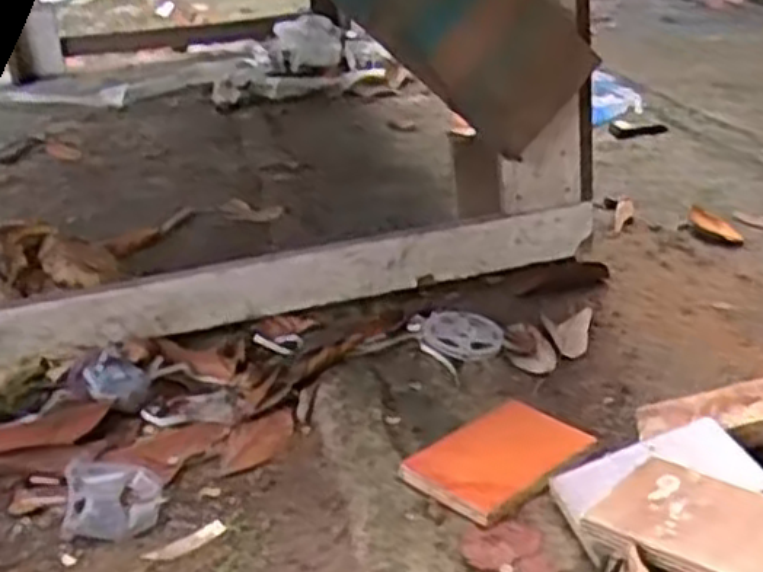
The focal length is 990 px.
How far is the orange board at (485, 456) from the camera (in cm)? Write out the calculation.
Endpoints: (399, 474), (596, 442)
Real span ≈ 19.5 cm
Span in the image = √((596 - 399)² + (474 - 442)²) = 200 px
Depth = focal length · real span / span in the image = 990 · 19.5 / 200 = 96.5 cm
